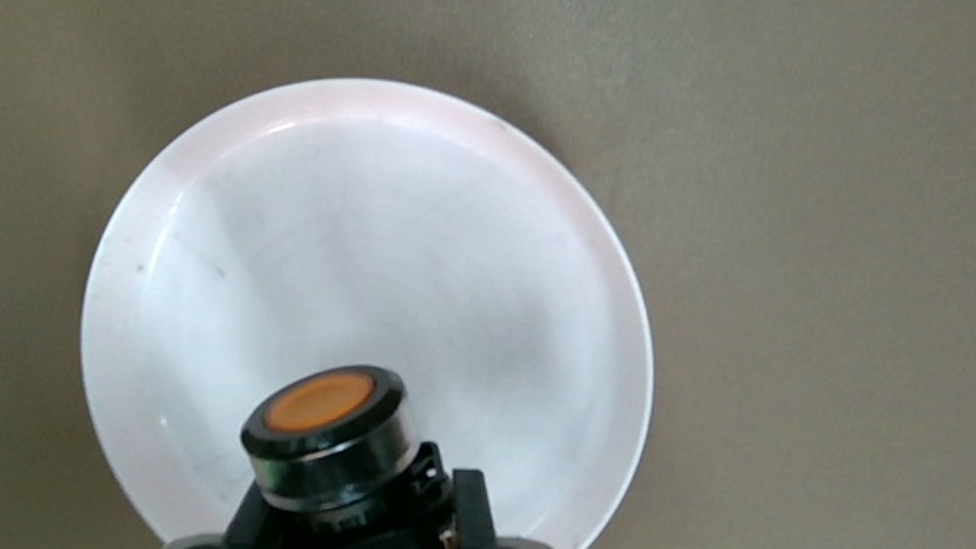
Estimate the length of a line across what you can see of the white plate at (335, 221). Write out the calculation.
True size ≈ 18.2 cm
Edge pixels: (87, 299), (647, 331)
Size in the image = √((647 − 87)² + (331 − 299)²) = 561 px
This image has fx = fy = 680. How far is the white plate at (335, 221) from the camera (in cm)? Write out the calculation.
Depth = focal length × true size ÷ size in the image = 680 × 18.2 ÷ 561 = 22.1 cm
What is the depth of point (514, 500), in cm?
23.2
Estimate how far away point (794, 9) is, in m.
0.20
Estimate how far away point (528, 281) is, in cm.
21.9
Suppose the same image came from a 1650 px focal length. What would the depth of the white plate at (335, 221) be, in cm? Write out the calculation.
Depth = focal length × true size ÷ size in the image = 1650 × 18.2 ÷ 561 = 53.5 cm
